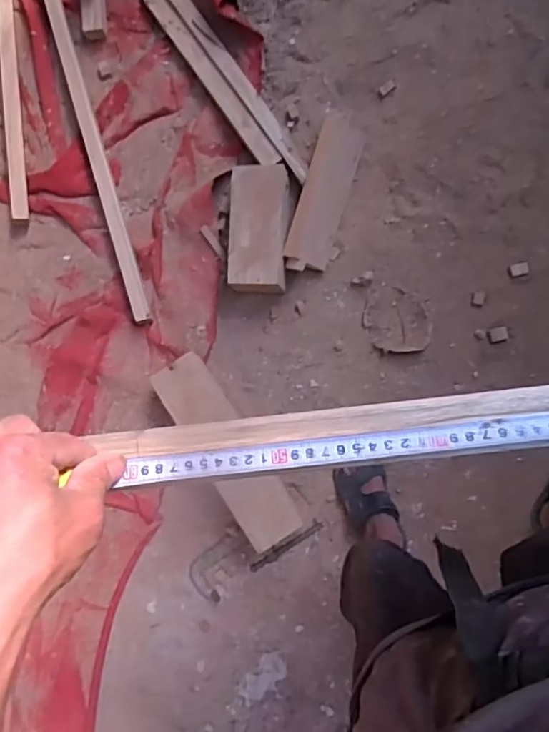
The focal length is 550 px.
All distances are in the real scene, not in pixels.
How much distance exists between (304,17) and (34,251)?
34.52 inches

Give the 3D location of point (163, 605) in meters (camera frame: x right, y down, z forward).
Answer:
(-0.264, 0.567, 1.299)

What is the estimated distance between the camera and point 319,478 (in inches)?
50.74

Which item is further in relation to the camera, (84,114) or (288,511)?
(84,114)

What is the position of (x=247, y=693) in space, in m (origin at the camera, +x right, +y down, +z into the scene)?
(-0.062, 0.763, 1.275)

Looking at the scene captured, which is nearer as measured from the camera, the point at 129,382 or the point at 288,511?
the point at 288,511

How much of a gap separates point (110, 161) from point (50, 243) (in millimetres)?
253

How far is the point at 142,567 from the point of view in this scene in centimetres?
131.0

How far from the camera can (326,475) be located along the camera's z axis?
1285 millimetres

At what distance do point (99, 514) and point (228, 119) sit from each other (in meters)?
1.216

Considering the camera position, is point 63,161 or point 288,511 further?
point 63,161

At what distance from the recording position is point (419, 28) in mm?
1253

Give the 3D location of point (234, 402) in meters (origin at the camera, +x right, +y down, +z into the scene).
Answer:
(-0.099, 0.088, 1.339)

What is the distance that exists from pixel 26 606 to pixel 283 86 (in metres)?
1.324

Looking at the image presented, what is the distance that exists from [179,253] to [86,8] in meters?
0.651

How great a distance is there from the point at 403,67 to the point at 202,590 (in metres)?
1.287

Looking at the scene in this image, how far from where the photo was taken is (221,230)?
4.314 feet

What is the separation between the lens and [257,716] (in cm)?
126.6

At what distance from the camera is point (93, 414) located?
4.340 feet

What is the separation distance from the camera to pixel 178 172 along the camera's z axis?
1340 millimetres

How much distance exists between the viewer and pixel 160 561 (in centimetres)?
131.4
